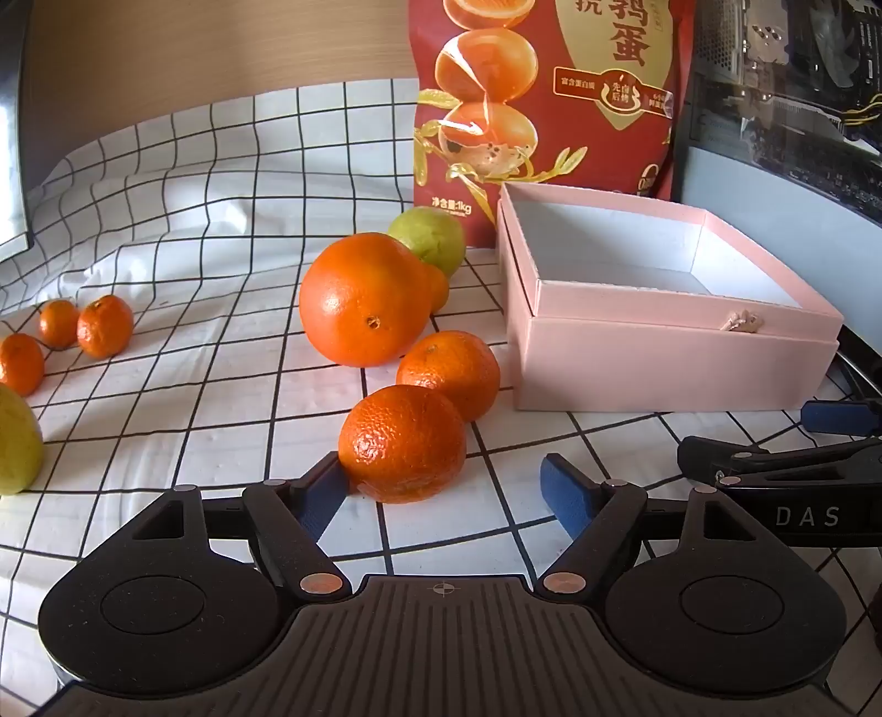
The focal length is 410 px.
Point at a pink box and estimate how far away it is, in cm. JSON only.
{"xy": [626, 292], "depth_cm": 15.4}
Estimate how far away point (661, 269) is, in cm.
33.2
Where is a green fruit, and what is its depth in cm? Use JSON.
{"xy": [430, 233], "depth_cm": 26.4}
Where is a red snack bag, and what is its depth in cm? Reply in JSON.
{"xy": [571, 93], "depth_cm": 27.0}
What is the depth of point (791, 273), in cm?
19.5
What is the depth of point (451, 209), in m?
0.354
